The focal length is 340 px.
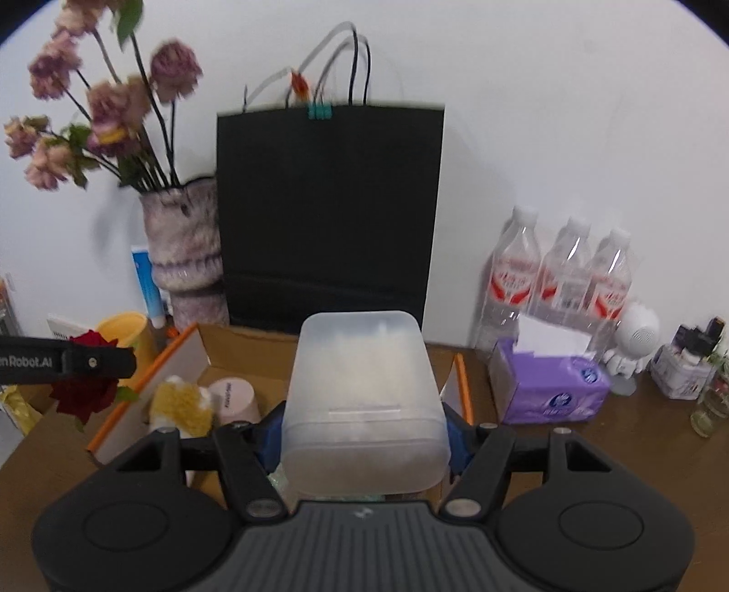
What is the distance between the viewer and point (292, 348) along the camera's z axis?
1.288 ft

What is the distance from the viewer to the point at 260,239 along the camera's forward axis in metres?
0.366

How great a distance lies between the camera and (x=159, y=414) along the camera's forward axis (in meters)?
0.251

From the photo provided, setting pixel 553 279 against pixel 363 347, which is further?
pixel 553 279

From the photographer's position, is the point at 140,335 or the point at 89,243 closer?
the point at 140,335

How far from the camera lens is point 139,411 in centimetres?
29.1

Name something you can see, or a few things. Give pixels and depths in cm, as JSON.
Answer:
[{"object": "pink cup", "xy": [235, 394], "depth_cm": 32.4}, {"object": "case", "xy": [365, 401], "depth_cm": 11.6}]

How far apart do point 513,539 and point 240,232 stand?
15.47 inches

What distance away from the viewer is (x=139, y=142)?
11.07 inches

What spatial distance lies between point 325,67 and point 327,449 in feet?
1.478

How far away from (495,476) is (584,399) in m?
0.360

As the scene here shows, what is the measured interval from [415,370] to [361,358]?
2.2 cm

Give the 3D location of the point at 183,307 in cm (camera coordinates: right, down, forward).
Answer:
(-27.4, -3.2, 46.1)

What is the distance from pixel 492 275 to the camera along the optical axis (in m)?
0.407

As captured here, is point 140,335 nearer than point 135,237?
Yes

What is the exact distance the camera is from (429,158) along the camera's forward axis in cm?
28.2

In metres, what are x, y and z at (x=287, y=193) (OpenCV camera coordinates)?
(-0.082, -0.143, 0.333)

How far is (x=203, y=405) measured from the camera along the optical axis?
27.5 cm
